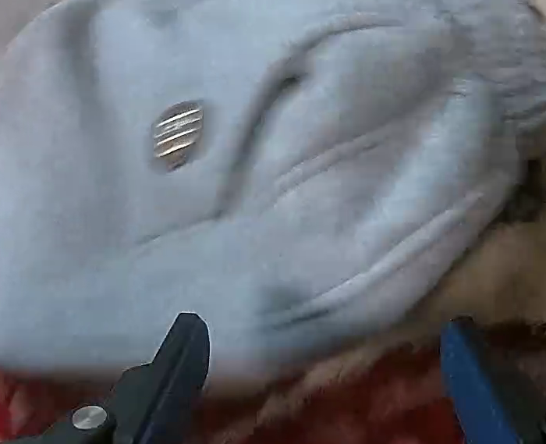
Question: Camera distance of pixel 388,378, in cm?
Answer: Somewhere near 16.9 centimetres.

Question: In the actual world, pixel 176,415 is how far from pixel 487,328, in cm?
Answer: My estimate is 11.5 centimetres.

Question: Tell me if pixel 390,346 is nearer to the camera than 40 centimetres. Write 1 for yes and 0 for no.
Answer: 1

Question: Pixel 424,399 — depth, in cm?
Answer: Approximately 16.1 centimetres.

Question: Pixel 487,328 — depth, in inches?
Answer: About 6.1 inches.

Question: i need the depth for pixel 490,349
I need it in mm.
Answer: Maybe 93 millimetres.

